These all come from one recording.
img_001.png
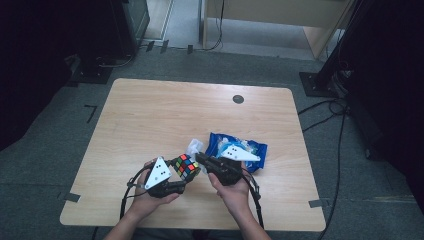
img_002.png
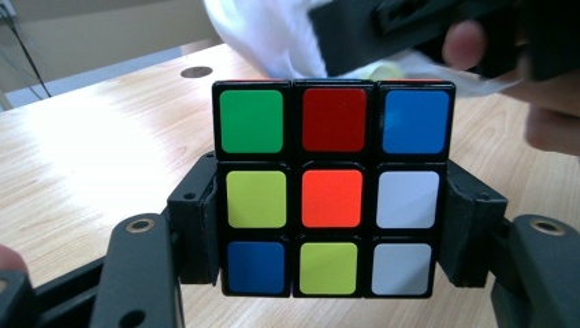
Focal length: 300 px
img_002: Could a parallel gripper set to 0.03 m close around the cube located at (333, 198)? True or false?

False.

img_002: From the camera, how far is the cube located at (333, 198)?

0.081 m.

